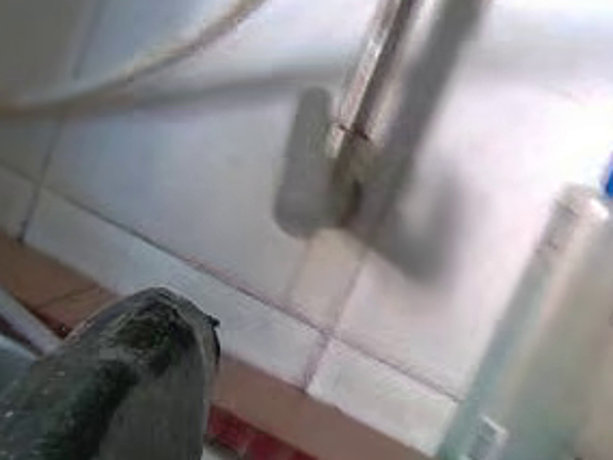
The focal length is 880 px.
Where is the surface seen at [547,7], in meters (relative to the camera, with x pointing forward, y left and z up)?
(0.438, -0.124, 0.114)

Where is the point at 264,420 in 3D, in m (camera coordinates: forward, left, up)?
(0.451, 0.022, -0.100)

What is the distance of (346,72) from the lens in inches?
18.45

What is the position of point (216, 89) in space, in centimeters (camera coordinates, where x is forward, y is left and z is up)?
(49.3, 4.8, 7.7)

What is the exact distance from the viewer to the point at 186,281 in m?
0.51

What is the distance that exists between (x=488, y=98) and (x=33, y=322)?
0.851 ft

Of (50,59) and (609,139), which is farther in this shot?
(50,59)

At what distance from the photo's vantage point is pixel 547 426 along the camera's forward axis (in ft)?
1.30

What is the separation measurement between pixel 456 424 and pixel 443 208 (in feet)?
0.38

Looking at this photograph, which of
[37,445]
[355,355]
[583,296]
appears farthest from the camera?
[355,355]

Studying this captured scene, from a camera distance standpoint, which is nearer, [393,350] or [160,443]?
[160,443]

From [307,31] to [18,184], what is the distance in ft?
0.65

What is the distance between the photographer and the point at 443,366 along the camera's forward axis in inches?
18.74

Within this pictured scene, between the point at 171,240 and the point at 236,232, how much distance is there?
0.04 m

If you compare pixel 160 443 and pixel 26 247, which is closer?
pixel 160 443

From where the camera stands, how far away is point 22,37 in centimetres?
52.4

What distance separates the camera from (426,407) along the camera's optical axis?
1.577 ft

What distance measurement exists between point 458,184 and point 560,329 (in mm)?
107

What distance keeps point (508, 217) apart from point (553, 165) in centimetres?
3.6

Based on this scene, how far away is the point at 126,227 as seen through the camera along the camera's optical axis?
0.52 metres

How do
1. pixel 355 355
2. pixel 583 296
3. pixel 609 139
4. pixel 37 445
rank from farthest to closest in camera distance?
pixel 355 355 > pixel 609 139 > pixel 583 296 > pixel 37 445

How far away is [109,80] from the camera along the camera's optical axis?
49.0 centimetres

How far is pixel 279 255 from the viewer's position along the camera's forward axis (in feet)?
1.62
